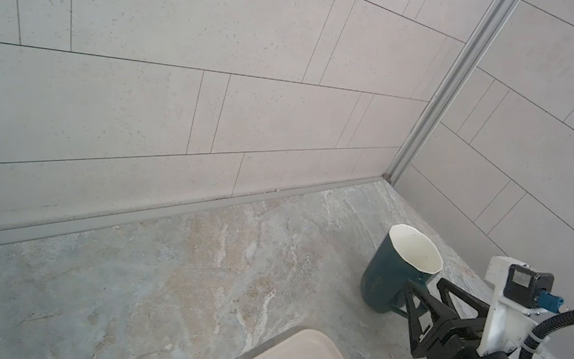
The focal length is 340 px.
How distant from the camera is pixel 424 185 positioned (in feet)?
2.710

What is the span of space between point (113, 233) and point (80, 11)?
0.240 metres

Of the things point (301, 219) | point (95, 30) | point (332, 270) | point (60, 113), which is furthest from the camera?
point (301, 219)

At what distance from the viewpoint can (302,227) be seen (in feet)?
1.905

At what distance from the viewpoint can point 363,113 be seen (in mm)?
666

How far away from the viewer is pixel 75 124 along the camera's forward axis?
393 mm

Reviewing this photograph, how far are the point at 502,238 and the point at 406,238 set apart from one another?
1.224 ft

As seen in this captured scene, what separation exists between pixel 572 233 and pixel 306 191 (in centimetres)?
51.6

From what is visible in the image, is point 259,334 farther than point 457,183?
No

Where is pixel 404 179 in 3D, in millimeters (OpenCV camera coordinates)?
(313, 2, 869)

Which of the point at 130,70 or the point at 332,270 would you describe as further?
the point at 332,270

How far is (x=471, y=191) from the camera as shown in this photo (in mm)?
737

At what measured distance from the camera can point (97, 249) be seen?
0.420 m

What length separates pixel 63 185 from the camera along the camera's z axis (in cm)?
43.0

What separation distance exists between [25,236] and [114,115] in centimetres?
16.2

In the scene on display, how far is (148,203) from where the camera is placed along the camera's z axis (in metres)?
0.516

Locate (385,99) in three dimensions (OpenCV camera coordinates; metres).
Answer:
(0.204, -0.152, 0.677)

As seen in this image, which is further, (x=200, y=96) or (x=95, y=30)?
(x=200, y=96)

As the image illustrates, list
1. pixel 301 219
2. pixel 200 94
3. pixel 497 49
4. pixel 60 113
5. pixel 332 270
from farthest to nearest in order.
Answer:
pixel 497 49 > pixel 301 219 > pixel 332 270 > pixel 200 94 > pixel 60 113

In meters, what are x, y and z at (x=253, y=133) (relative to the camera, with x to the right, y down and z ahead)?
(-0.052, -0.068, 0.543)

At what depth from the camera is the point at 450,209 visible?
2.554 ft

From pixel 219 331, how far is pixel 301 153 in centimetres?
34.2

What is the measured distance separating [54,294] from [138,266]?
83 millimetres
